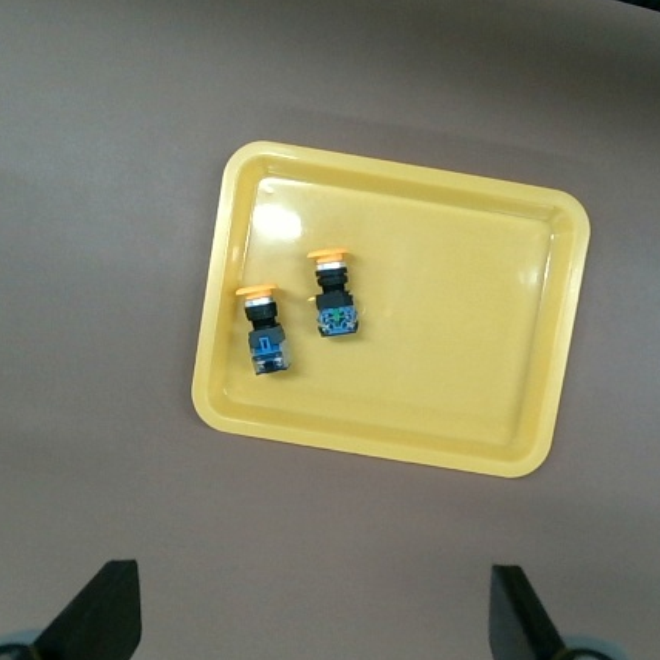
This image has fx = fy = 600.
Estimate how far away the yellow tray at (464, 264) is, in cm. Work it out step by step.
Physical size: about 33.4 cm
Opposite edges: (209, 280), (569, 340)
Size in the image = sqrt((569 - 209)^2 + (340 - 280)^2) = 365 px
Depth = focal length * physical size / size in the image = 600 * 33.4 / 365 = 54.9 cm
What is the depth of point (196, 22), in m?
0.552
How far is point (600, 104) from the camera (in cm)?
55.4
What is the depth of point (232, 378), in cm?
57.1
